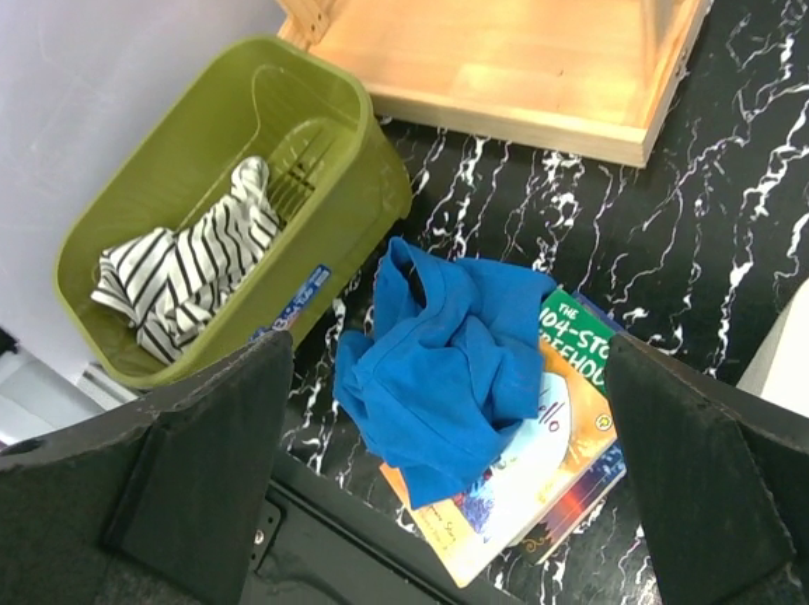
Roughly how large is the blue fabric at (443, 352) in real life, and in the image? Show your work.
True size ≈ 25.6 cm
Edges: (409, 498), (465, 259)
Apparent size = √((465 − 409)² + (498 − 259)²) = 245 px
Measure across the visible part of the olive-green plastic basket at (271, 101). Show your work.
True size ≈ 29.8 cm
Edges: (139, 149), (327, 306)
Apparent size = √((327 − 139)² + (306 − 149)²) = 245 px
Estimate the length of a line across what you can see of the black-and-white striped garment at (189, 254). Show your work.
True size ≈ 25.5 cm
Edges: (128, 317), (269, 172)
Apparent size = √((269 − 128)² + (317 − 172)²) = 202 px
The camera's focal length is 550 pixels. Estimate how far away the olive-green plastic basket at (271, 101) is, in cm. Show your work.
Distance = focal length × true size ÷ apparent size = 550 × 29.8 ÷ 245 = 66.9 cm
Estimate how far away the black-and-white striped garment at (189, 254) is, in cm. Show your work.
Distance = focal length × true size ÷ apparent size = 550 × 25.5 ÷ 202 = 69.4 cm
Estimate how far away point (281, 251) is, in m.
0.515
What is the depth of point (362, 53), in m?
0.804
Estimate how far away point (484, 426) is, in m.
0.445
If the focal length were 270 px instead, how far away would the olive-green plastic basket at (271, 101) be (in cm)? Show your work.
Distance = focal length × true size ÷ apparent size = 270 × 29.8 ÷ 245 = 32.8 cm
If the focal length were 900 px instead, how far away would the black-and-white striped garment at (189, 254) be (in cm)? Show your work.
Distance = focal length × true size ÷ apparent size = 900 × 25.5 ÷ 202 = 113.6 cm
